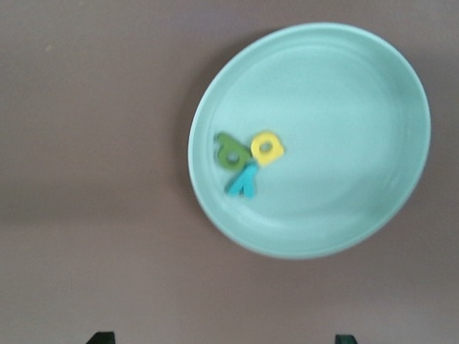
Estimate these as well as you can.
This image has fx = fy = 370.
estimated width of the green plate:
19.8 cm
